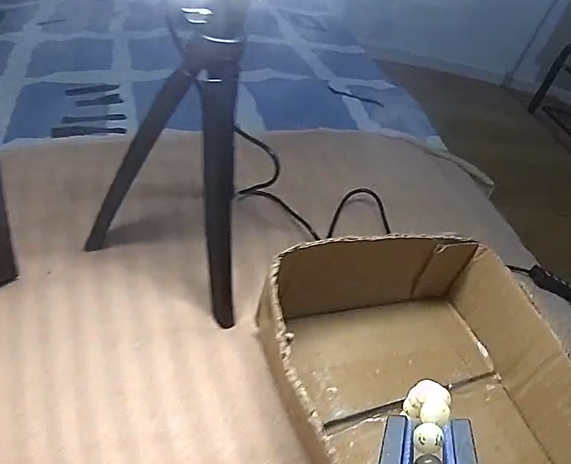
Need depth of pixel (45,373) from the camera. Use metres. 0.269 m
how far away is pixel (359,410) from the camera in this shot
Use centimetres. 28.1 cm
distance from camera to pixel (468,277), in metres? 0.353 m
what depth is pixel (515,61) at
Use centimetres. 189.9 cm
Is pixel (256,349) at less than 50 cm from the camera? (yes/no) yes
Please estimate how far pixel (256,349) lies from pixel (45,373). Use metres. 0.139 m
